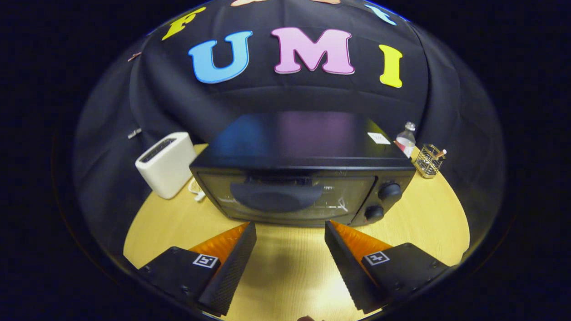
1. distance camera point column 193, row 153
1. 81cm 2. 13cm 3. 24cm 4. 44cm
4. 44cm
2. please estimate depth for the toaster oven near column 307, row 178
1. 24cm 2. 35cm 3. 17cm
3. 17cm
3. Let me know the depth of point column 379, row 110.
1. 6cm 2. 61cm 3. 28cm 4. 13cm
2. 61cm
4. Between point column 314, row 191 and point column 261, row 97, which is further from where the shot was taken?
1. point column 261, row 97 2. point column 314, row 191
1. point column 261, row 97
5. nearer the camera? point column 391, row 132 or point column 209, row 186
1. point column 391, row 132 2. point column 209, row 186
2. point column 209, row 186
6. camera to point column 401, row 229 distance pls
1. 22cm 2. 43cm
1. 22cm
